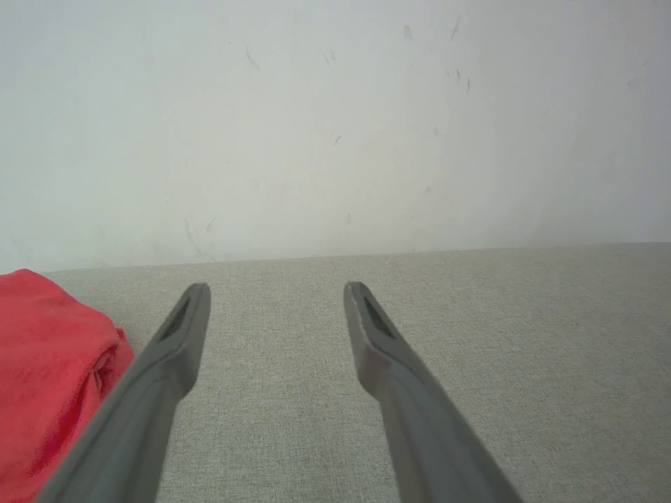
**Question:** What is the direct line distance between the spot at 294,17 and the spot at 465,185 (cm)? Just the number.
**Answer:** 35.9

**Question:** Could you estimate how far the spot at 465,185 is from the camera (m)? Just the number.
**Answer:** 0.583

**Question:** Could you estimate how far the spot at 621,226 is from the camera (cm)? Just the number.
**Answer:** 68.5

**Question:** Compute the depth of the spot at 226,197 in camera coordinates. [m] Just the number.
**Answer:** 0.517

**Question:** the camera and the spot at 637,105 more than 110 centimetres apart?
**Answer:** No.

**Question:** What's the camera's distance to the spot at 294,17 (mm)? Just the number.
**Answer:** 412

